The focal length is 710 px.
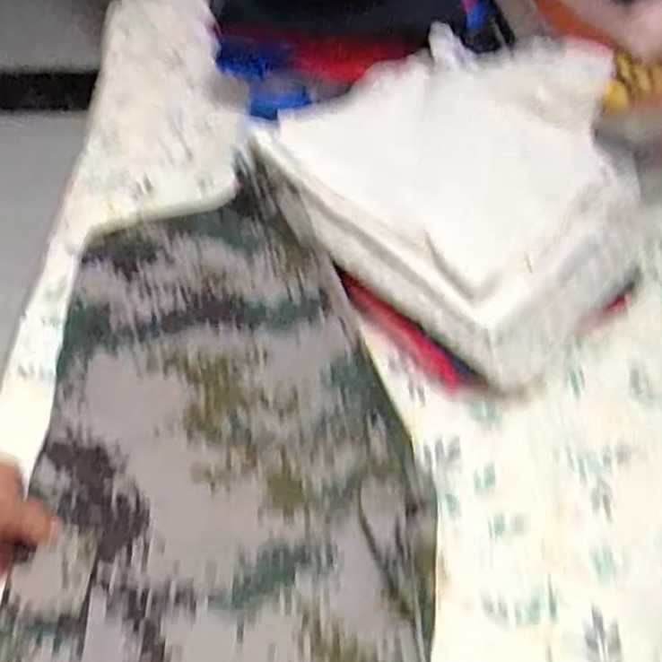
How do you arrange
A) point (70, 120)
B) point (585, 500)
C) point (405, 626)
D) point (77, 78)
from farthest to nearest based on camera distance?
point (77, 78)
point (70, 120)
point (585, 500)
point (405, 626)

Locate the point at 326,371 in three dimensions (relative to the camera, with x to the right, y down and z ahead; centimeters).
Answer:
(-0.4, 3.9, 66.7)

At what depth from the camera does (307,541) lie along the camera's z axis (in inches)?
21.66

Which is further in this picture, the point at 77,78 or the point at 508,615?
the point at 77,78

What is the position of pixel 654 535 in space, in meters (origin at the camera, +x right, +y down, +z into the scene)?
(0.257, 0.163, 0.561)

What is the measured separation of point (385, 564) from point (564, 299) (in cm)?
29.4

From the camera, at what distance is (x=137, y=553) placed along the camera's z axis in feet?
1.781

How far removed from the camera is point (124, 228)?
2.569 feet

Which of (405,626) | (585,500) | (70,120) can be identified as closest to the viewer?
(405,626)

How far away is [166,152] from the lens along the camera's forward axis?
92.1 centimetres

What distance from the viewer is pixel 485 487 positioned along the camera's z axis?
22.79 inches

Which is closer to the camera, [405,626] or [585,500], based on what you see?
[405,626]

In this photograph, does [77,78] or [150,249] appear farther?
[77,78]

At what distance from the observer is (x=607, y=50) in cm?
70.7

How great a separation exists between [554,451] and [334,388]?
7.78 inches

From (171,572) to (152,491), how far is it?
0.072 metres

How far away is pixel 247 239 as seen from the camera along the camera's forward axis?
734 mm

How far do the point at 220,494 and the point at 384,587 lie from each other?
0.510ft

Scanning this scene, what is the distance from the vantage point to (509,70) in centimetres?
74.2

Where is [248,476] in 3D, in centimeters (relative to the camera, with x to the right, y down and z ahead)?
(-6.9, 12.1, 58.6)

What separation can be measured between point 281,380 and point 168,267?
18.5cm

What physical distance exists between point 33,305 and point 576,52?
609mm

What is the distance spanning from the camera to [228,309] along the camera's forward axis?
0.710 m
